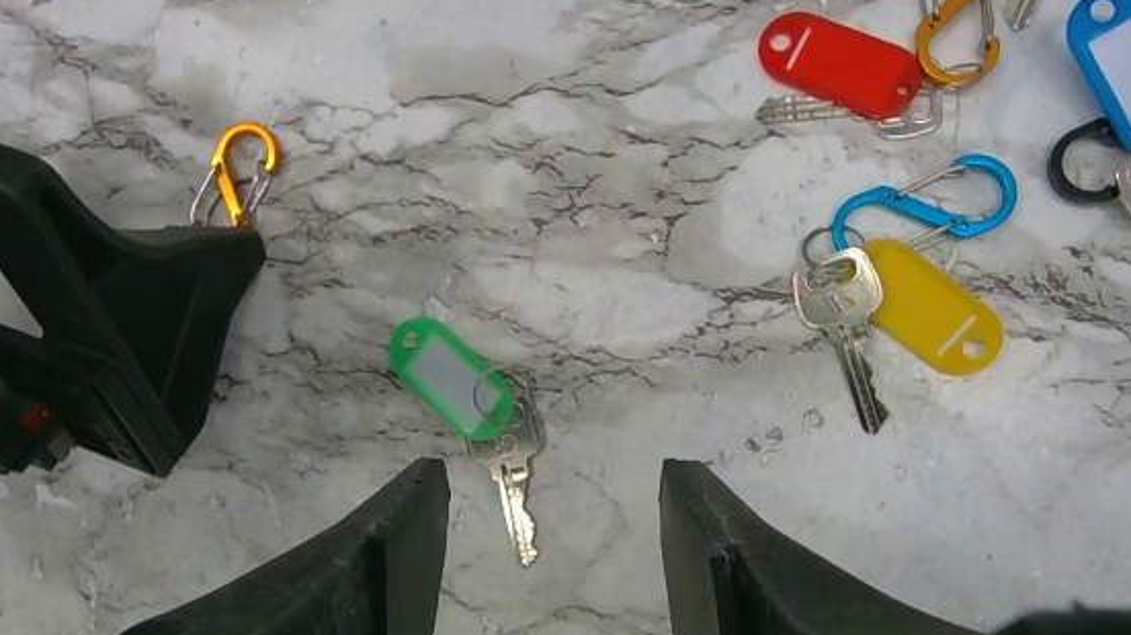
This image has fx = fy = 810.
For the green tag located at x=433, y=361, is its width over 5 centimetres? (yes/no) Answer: no
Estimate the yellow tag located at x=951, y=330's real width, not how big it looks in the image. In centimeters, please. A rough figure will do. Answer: about 2 centimetres
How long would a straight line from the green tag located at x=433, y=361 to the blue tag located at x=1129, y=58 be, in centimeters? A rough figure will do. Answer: about 21 centimetres
